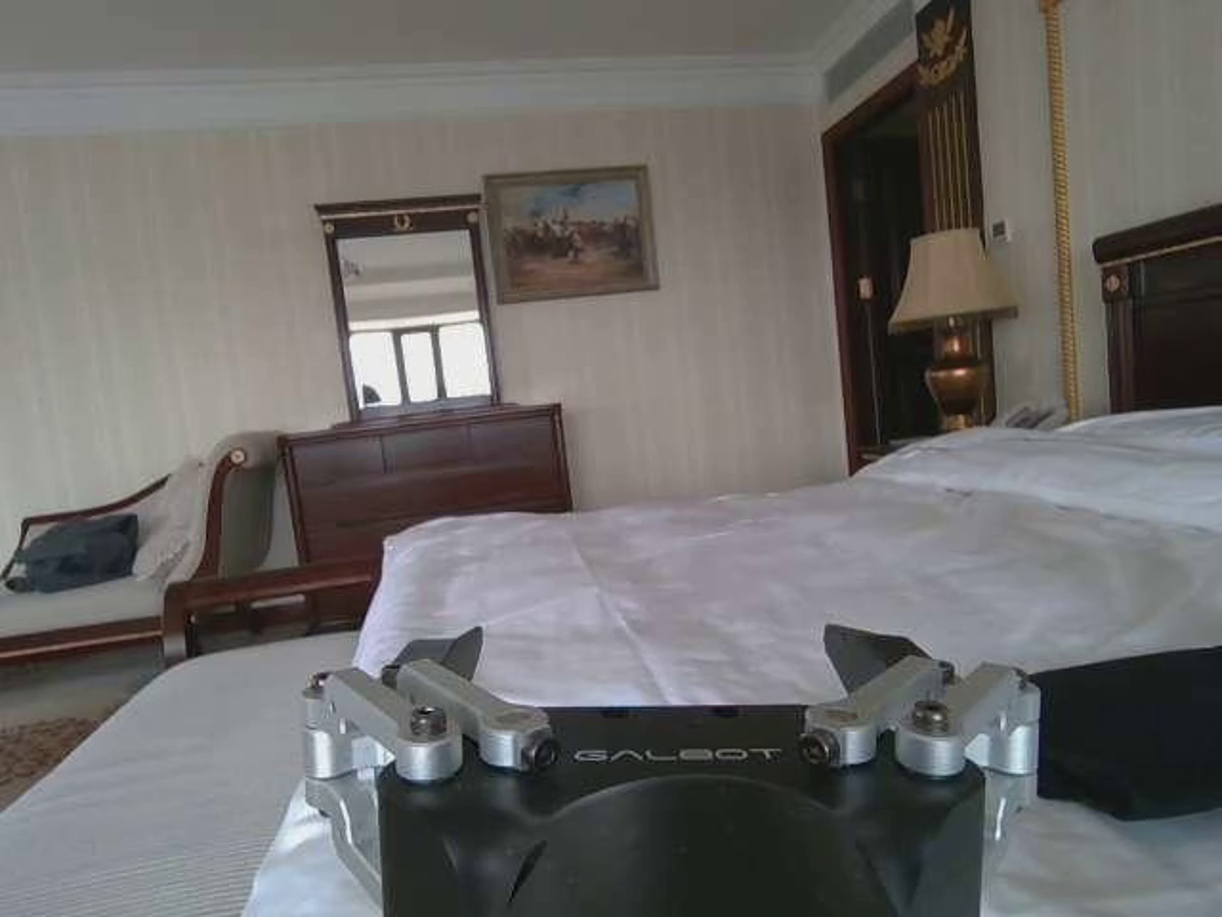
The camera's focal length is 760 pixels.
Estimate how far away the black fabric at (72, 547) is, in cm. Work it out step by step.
True size ≈ 26.2 cm
Edges: (69, 522), (77, 587)
Size in the image = sqrt((77 - 69)^2 + (587 - 522)^2) = 65 px
Depth = focal length * true size / size in the image = 760 * 26.2 / 65 = 306.3 cm
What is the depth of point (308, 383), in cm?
349.0
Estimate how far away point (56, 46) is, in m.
2.929
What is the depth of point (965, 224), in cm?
288.0
